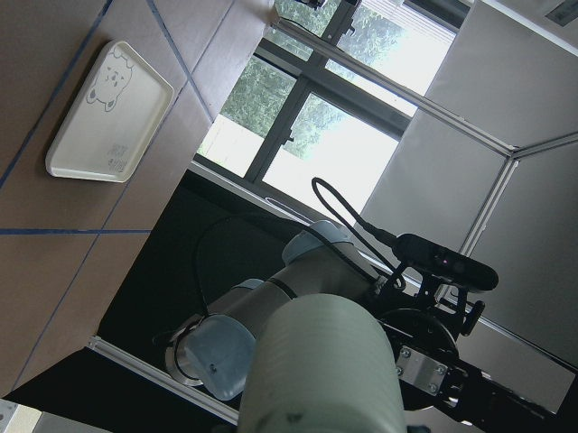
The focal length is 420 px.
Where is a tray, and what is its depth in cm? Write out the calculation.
Pixel: (117, 112)
Edges: (81, 178), (144, 61)
Apparent size = √((144 - 81)² + (178 - 61)²) = 133 px
Real size ≈ 22.4 cm
Distance = focal length · real size / apparent size = 420 · 22.4 / 133 = 70.7 cm
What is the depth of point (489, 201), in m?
1.344
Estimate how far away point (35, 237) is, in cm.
67.4
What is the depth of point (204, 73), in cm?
102.3
